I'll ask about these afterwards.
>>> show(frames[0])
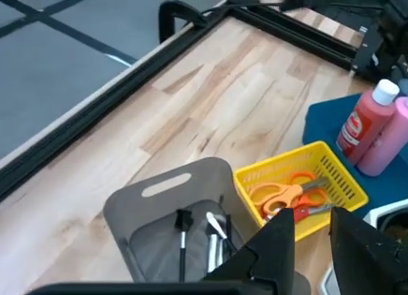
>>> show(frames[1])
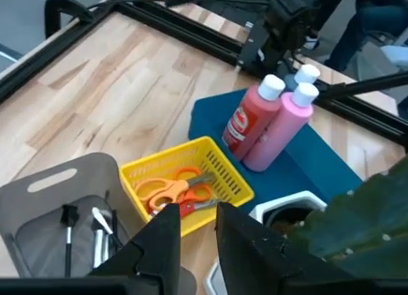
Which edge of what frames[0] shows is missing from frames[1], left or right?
left
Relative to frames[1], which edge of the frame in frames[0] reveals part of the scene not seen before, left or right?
left
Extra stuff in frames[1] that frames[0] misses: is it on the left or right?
right
